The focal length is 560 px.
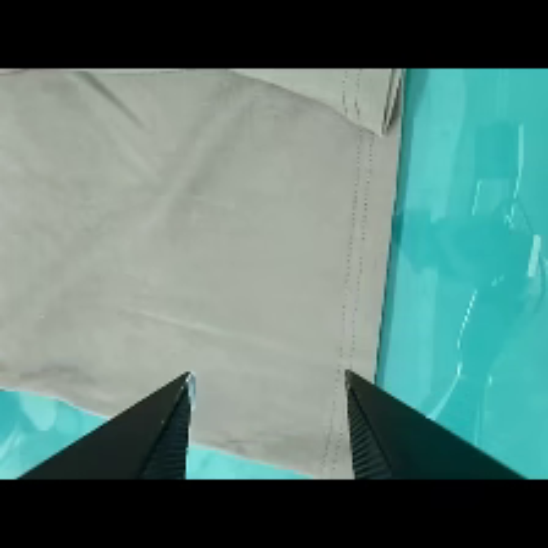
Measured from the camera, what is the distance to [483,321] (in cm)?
29.8

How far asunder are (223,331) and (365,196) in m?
0.12

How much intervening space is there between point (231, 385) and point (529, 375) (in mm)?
172

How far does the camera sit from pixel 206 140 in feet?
1.11

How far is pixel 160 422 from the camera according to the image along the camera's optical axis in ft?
0.44

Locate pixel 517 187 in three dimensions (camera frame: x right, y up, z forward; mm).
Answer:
(139, 58, 280)

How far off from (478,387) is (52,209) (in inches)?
11.57

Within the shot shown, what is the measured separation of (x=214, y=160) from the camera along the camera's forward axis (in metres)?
0.34

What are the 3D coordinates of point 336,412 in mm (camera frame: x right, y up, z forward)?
(60, -65, 340)

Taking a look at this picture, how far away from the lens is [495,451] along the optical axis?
0.31m

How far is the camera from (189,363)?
37.0cm

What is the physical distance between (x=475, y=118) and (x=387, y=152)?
0.04 meters

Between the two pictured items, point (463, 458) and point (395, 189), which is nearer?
point (463, 458)

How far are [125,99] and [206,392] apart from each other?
0.19 metres

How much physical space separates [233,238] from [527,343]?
172 millimetres

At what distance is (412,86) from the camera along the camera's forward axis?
0.958 ft

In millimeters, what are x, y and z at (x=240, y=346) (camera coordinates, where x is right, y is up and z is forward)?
(2, -26, 355)

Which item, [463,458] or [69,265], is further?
[69,265]

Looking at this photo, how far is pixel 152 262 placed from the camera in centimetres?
36.7

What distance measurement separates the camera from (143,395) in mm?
389
